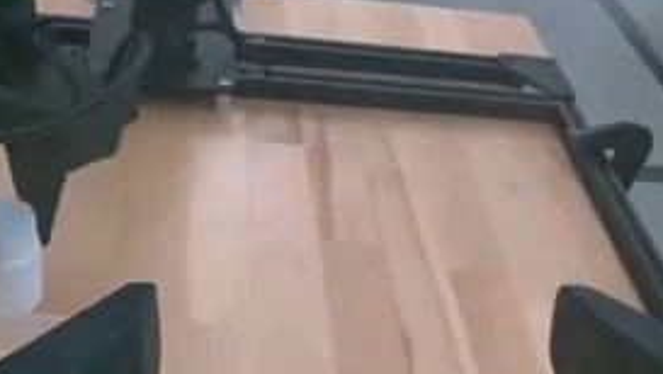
The actual distance between the spot at x=547, y=331 and the spot at x=482, y=108 is close to 24.9 cm.
The spot at x=547, y=331 is at a depth of 55.8 cm.
Seen from the camera, the spot at x=263, y=59 lies at a depth of 71.4 cm.
With the spot at x=355, y=190 set to zero depth, the spot at x=482, y=108 sits at 10.7 cm.
Looking through the camera, the spot at x=452, y=18 is about 86.1 cm away.
The camera is separated from the spot at x=200, y=329 by 49.9 cm.
